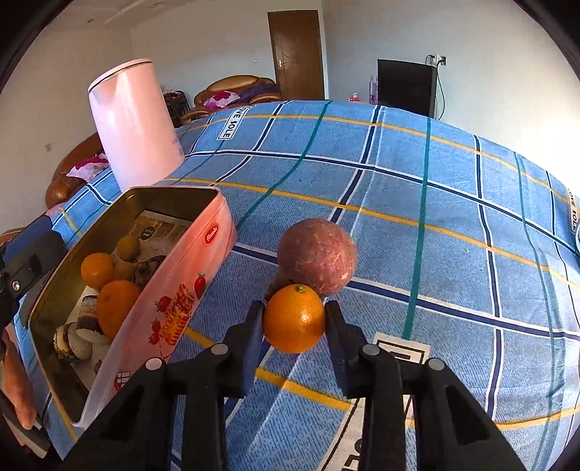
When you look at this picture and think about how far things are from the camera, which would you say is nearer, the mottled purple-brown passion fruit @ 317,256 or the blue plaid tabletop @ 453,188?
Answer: The mottled purple-brown passion fruit.
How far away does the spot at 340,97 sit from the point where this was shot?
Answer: Approximately 290.6 cm.
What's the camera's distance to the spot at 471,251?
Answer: Approximately 15.0 cm.
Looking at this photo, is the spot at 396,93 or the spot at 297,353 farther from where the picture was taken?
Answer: The spot at 396,93.
